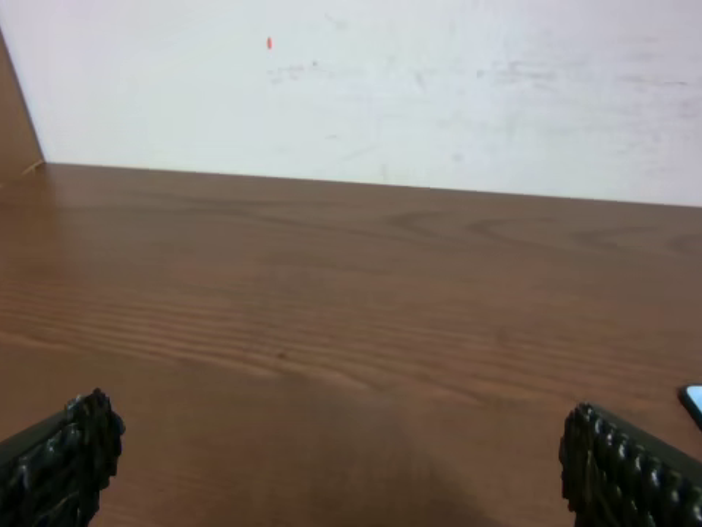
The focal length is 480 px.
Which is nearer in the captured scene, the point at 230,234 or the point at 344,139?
the point at 230,234

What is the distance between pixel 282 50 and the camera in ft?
1.800

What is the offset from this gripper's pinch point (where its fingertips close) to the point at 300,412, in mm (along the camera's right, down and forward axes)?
(-29, 60, 205)

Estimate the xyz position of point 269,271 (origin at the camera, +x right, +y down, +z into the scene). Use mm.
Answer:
(-75, 7, 436)

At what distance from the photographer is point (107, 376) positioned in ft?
1.054

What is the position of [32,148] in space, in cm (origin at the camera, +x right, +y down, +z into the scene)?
(-44.1, -15.9, 64.1)

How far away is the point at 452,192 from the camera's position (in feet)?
1.964

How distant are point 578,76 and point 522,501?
452mm

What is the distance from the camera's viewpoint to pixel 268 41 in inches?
21.50

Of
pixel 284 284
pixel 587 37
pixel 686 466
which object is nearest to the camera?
pixel 686 466

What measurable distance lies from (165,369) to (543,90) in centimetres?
48.1

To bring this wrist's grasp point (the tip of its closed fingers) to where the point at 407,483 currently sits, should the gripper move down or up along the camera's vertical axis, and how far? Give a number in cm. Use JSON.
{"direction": "down", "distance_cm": 8.7}

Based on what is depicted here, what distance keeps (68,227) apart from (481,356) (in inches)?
17.30

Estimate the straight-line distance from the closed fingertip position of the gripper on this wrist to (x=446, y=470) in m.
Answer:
0.201

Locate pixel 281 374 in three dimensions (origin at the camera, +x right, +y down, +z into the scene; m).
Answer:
(-0.049, 0.077, 0.329)

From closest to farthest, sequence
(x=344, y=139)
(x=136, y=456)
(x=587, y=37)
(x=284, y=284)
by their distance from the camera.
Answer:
(x=136, y=456)
(x=284, y=284)
(x=587, y=37)
(x=344, y=139)

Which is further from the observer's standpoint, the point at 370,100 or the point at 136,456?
the point at 370,100

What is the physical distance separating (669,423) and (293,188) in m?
0.448

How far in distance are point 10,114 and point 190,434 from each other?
0.554 metres

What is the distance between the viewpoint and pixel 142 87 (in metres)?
0.593

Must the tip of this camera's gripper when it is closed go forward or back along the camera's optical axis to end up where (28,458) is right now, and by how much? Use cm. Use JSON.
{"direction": "back", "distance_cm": 2.3}

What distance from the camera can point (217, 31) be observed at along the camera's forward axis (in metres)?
0.548

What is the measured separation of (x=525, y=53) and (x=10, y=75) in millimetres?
631

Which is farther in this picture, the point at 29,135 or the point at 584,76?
the point at 29,135

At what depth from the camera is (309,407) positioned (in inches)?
11.98

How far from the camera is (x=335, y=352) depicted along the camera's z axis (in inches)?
13.74

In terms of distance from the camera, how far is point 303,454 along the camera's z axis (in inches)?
10.81
